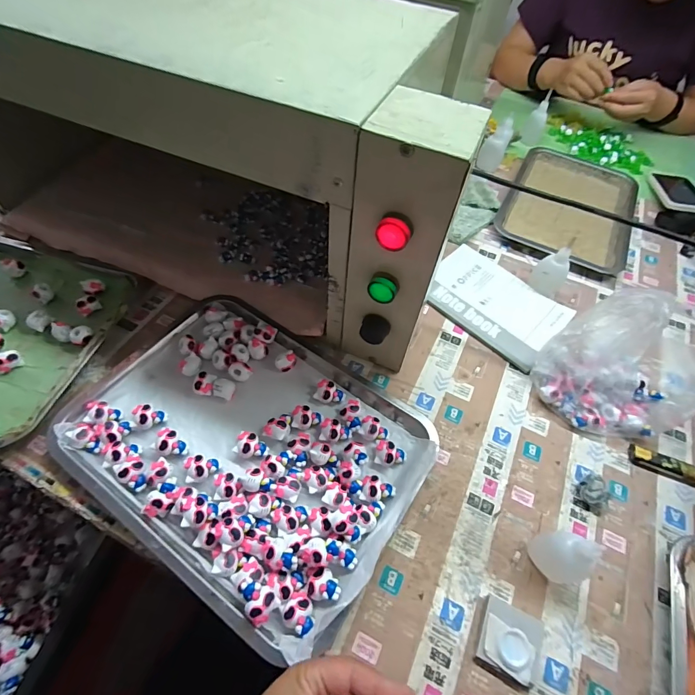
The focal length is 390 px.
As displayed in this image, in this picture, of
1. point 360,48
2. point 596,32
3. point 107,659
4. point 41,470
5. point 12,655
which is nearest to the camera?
point 360,48

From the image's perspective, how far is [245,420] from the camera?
17.00 inches

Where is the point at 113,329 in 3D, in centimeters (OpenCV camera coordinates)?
(-28.5, -2.1, 47.3)

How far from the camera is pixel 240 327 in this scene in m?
0.482

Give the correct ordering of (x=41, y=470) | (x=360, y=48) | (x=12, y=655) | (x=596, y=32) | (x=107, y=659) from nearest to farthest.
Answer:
(x=360, y=48) < (x=41, y=470) < (x=12, y=655) < (x=107, y=659) < (x=596, y=32)

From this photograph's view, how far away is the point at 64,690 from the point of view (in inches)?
19.67

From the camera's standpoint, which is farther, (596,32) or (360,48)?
(596,32)

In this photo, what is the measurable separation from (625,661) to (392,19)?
2.097 feet

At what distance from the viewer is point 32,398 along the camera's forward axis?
17.26 inches

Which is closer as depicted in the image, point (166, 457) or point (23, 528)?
point (166, 457)

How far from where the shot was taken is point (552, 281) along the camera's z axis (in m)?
0.551

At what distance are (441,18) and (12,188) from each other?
63.4 centimetres

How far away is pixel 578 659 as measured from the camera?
1.102 ft

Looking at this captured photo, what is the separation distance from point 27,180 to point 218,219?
284 mm

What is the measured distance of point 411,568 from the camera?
0.365 meters

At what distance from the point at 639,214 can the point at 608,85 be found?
0.255 meters

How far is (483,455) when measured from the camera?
1.421 ft

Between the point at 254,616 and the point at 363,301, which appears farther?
the point at 363,301

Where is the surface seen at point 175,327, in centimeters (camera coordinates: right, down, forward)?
(-21.2, -2.4, 48.0)

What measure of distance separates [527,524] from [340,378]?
25.3cm

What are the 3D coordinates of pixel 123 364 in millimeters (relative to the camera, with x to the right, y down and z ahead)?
(-256, 19, 447)

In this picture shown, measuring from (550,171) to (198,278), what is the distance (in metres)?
0.677

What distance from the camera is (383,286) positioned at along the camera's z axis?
36.4 cm
